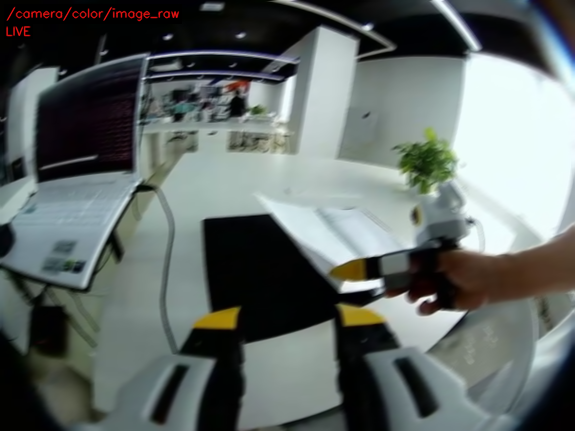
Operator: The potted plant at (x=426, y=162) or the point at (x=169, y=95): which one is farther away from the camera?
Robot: The point at (x=169, y=95)
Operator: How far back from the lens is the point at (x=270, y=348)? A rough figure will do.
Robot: 0.2 m
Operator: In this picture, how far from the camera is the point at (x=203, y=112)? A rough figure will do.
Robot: 3.6 m
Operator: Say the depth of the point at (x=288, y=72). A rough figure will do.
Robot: 5.6 m
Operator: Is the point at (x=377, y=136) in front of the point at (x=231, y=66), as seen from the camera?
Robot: Yes
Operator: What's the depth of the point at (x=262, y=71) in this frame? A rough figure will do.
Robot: 5.7 m
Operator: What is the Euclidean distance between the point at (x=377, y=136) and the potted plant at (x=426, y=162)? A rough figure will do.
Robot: 2.6 m
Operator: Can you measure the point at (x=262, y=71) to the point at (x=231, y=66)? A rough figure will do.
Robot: 1.1 m
